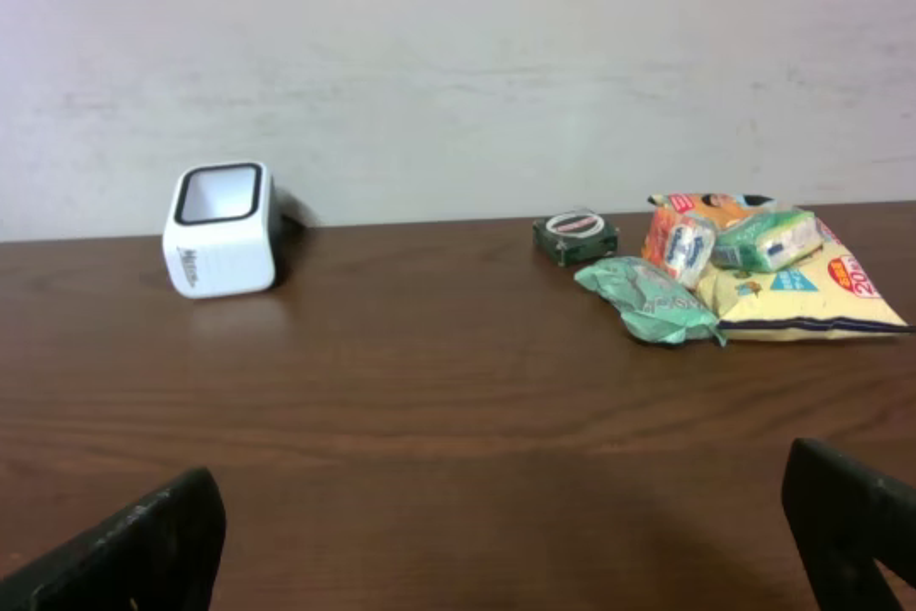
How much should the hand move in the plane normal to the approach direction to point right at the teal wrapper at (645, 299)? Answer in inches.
right: 4.5 in, down: 3.7 in
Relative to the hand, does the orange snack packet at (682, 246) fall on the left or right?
right
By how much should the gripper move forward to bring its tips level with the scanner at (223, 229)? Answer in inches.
14.4 in
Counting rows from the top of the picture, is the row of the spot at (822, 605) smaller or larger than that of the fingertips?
larger
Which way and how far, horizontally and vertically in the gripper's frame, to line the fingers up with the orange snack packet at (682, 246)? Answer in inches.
right: 5.9 in, down: 2.7 in
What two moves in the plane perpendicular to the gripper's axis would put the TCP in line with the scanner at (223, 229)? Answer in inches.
left: 8.7 in, down: 2.5 in
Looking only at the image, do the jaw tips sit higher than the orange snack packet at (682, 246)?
no
